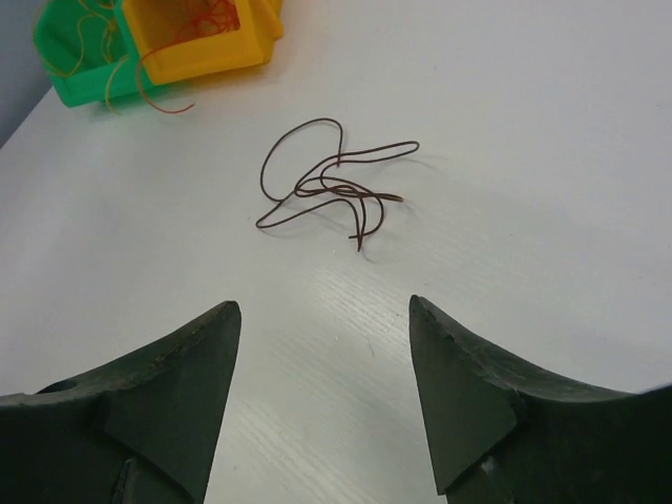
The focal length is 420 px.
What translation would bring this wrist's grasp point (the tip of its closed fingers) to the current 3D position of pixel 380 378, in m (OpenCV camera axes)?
(0.030, 0.053, 0.091)

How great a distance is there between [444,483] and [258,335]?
0.19 metres

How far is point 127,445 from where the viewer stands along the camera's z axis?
7.1 centimetres

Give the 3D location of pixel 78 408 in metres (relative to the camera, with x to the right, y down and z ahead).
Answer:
(-0.037, 0.022, 0.058)

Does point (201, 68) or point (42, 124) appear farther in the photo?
point (42, 124)

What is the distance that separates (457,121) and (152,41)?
0.28 metres

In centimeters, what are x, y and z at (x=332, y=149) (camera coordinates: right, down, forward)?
(-0.5, -8.0, 31.8)

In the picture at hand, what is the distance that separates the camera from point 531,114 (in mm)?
272

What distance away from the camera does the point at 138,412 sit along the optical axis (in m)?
0.07

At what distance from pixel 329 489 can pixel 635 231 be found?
0.22m

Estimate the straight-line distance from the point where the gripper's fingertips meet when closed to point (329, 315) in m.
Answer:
0.12

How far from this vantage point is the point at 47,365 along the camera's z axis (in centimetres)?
33.6

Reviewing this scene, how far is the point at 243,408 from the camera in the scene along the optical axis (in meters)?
0.26

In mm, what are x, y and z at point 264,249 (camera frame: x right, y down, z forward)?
(-54, -4, 304)

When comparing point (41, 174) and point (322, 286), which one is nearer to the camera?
point (322, 286)

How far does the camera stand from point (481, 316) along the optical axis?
23.4 cm

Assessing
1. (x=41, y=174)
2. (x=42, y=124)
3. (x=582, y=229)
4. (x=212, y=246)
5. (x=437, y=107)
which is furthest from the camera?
(x=42, y=124)

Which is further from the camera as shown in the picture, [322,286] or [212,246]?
[212,246]

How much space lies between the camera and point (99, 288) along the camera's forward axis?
0.35 metres

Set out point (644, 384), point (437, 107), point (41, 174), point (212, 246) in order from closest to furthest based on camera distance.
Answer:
point (644, 384) < point (437, 107) < point (212, 246) < point (41, 174)

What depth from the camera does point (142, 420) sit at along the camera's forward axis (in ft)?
0.25

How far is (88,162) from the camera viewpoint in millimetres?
423

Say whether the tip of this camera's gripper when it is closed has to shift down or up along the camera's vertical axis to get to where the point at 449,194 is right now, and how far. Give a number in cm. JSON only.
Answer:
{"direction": "up", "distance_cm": 5.8}

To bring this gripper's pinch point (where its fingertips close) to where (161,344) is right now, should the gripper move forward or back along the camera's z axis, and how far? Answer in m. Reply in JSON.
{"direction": "back", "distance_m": 0.049}

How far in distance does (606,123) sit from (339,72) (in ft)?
0.66

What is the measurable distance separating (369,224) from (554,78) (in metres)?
0.16

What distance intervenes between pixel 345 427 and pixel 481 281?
4.52 inches
